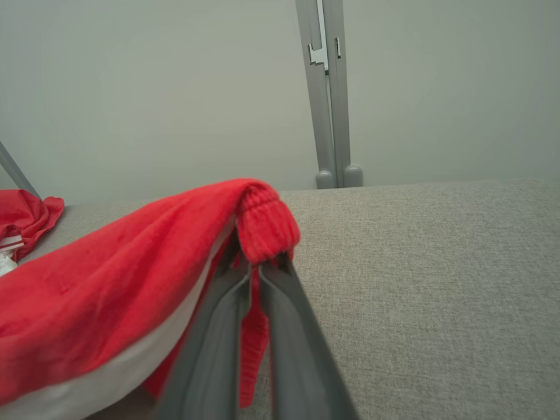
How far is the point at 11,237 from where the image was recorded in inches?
12.74

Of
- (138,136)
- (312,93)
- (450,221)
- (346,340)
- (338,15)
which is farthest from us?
(138,136)

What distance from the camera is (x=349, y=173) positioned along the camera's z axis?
637 millimetres

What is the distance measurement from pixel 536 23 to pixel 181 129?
62.7 cm

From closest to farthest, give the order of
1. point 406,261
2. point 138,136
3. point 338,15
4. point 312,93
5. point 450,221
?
point 406,261 → point 450,221 → point 338,15 → point 312,93 → point 138,136

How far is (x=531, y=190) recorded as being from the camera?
0.295m

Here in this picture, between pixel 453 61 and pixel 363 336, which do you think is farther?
pixel 453 61

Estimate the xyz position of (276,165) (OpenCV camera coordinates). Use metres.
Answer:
(-0.009, -0.098, 0.646)

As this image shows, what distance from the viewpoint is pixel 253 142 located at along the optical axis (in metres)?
0.619

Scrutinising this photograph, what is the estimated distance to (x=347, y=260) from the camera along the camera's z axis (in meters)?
0.246

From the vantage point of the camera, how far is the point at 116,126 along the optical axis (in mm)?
637

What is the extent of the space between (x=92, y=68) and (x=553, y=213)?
0.763 metres

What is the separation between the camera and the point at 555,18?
43.3cm

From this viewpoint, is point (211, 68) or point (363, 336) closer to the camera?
point (363, 336)

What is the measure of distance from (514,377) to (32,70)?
0.905 metres

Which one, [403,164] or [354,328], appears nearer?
[354,328]

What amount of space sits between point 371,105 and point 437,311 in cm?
44.2

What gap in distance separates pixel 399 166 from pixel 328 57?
0.259m

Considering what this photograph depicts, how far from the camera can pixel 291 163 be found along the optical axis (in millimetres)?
637

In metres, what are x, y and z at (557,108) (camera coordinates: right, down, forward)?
(0.457, -0.167, 0.507)

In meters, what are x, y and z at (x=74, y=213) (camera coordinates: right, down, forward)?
(-0.333, 0.005, 0.430)

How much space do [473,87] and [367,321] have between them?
0.495m

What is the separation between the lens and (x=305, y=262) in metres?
0.250
